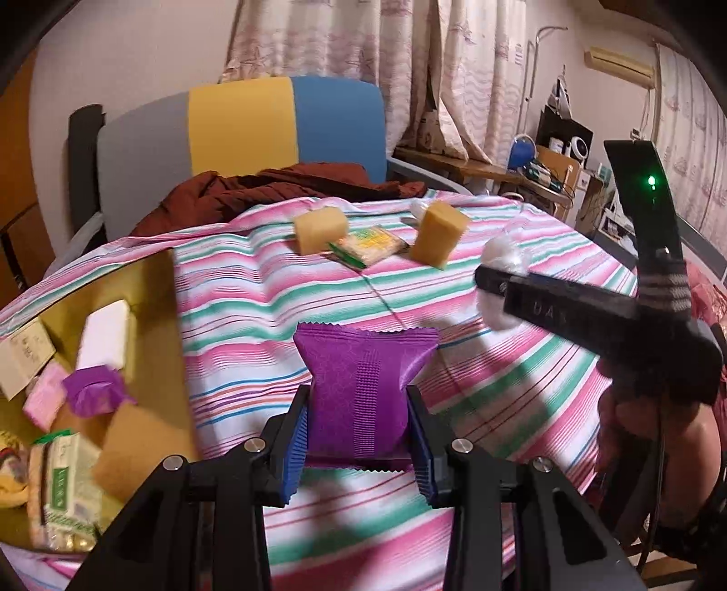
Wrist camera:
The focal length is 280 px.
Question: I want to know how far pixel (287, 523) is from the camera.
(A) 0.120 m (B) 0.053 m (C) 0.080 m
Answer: (A)

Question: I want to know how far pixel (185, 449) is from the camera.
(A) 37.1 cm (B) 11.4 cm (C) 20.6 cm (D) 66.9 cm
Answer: (B)

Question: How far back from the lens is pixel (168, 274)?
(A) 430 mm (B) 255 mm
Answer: (B)

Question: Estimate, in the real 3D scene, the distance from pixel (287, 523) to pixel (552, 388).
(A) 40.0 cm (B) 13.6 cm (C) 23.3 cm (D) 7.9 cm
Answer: (C)

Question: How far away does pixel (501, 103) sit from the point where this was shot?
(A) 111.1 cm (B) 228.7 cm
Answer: (A)

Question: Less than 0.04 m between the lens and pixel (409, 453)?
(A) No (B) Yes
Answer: (A)

